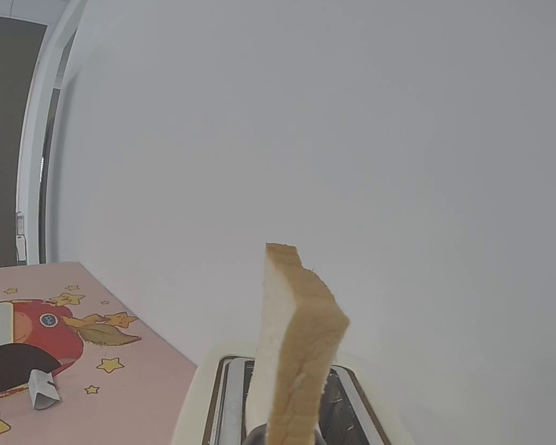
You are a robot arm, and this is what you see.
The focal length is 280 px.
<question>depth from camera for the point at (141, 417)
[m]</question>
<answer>About 0.26 metres.</answer>
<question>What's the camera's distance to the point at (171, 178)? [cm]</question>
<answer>44 centimetres, roughly.</answer>
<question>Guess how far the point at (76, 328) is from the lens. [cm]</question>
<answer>Estimated at 42 centimetres.</answer>
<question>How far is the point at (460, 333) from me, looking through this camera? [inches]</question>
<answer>That's 7 inches.</answer>
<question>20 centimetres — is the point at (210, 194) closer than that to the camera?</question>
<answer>no</answer>
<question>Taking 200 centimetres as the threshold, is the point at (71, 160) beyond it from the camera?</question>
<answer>no</answer>
